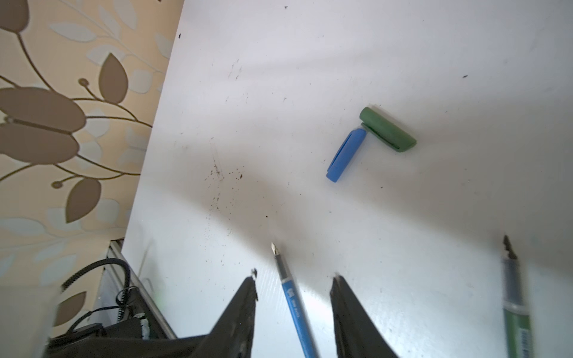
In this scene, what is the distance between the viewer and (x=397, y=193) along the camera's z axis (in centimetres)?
18.4

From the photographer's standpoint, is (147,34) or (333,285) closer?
(333,285)

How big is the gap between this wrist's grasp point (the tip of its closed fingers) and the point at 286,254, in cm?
15.2

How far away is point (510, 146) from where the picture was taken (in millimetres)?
147

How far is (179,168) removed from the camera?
419 millimetres

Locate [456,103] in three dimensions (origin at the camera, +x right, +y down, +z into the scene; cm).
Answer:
(13.7, -5.6, 16.9)

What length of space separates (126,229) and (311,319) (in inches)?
25.36

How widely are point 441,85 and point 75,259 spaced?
82.9 cm

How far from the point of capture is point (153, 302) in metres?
0.40

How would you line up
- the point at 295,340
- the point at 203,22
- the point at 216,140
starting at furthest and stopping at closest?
the point at 203,22 > the point at 216,140 > the point at 295,340

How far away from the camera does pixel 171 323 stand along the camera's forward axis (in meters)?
0.35

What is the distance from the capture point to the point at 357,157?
21.0 cm

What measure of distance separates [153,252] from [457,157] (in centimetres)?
53.8

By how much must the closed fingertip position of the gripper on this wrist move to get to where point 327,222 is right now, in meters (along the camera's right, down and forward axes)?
(0.038, -0.002, 0.124)

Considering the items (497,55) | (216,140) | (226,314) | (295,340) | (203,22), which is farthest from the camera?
(203,22)

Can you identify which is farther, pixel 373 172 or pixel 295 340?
pixel 295 340

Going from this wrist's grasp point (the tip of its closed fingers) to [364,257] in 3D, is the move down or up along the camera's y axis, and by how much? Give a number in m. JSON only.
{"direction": "down", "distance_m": 0.024}

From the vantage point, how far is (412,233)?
0.17 m

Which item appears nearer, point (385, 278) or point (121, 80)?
point (385, 278)

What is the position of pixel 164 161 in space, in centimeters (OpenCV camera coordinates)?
(-29.8, -2.8, 46.2)

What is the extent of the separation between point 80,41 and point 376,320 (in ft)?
2.45

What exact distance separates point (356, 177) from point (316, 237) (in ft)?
0.25

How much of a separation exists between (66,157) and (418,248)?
0.72m

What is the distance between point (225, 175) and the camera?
32.8cm

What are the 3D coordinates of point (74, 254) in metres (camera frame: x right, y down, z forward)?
(-0.567, 0.195, 0.517)

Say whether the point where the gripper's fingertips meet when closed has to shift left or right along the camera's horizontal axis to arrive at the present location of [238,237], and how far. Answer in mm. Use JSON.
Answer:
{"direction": "left", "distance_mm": 80}

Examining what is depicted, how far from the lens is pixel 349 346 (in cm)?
7.4
